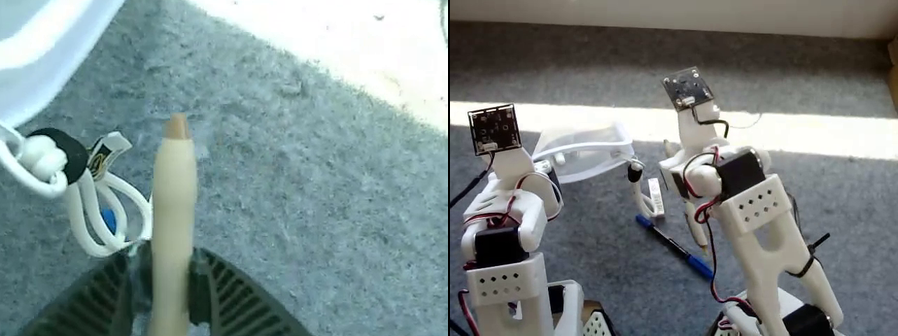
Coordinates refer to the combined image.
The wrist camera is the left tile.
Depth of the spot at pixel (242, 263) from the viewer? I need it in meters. 0.258 meters
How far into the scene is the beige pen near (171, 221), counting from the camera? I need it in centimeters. 11.4 centimeters
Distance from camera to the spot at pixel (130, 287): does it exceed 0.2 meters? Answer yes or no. no
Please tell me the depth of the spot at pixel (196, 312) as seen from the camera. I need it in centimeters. 11.6 centimeters
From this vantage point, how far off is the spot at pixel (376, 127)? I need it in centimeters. 26.4 centimeters
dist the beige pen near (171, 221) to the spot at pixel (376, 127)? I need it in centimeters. 18.3 centimeters
